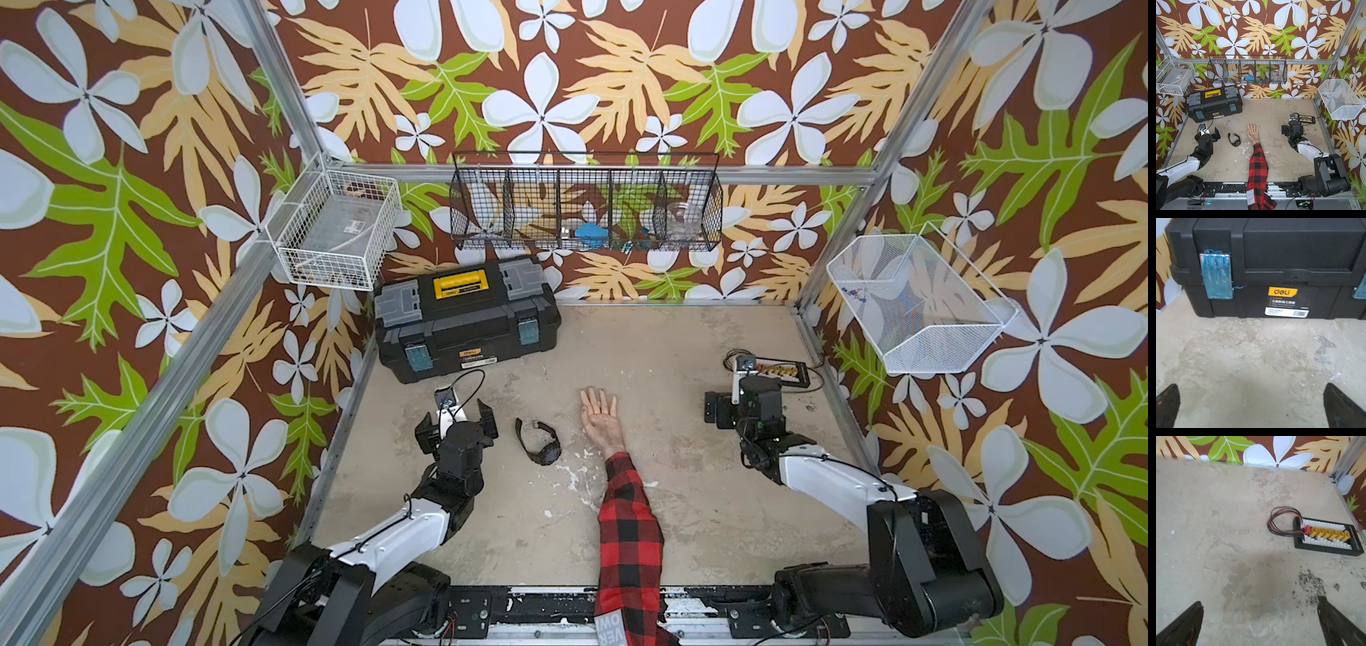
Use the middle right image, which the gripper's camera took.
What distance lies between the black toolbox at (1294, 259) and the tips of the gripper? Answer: 18.7 centimetres
